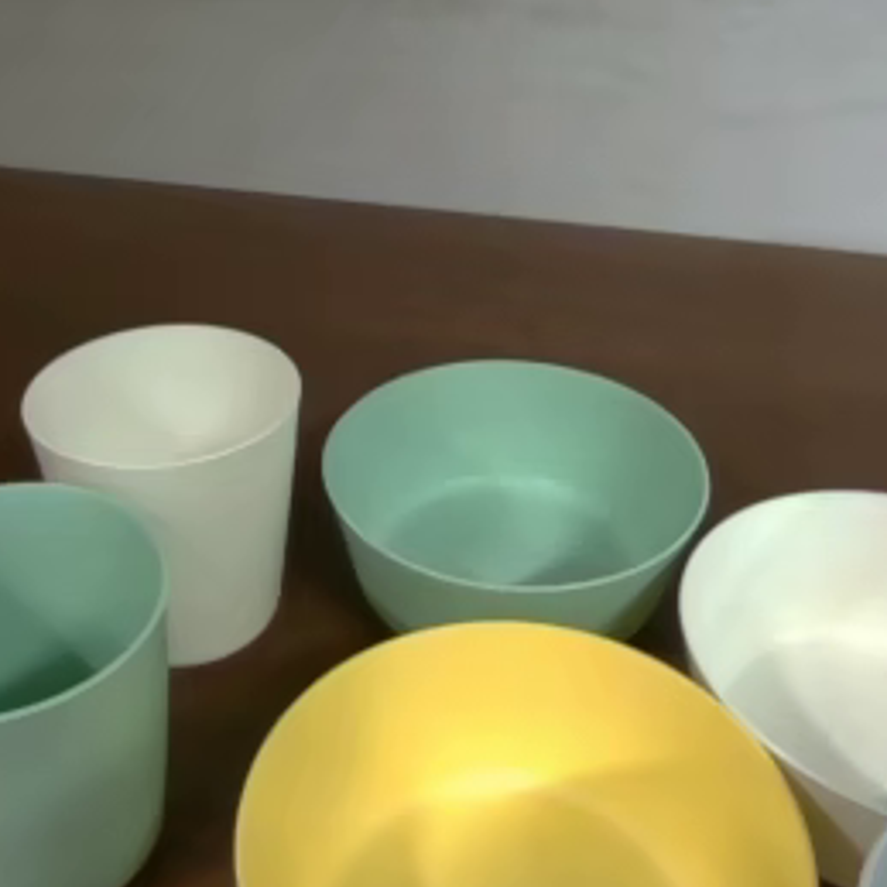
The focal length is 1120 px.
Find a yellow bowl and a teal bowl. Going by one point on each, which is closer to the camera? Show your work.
Yellow bowl: at (515, 799), depth ≈ 28.7 cm
Teal bowl: at (515, 474), depth ≈ 40.9 cm
Depths: 28.7 < 40.9
Answer: yellow bowl
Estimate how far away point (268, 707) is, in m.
0.324
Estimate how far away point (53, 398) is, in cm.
32.1
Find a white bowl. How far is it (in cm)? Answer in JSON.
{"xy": [851, 587], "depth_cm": 34.1}
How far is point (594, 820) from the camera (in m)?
0.282
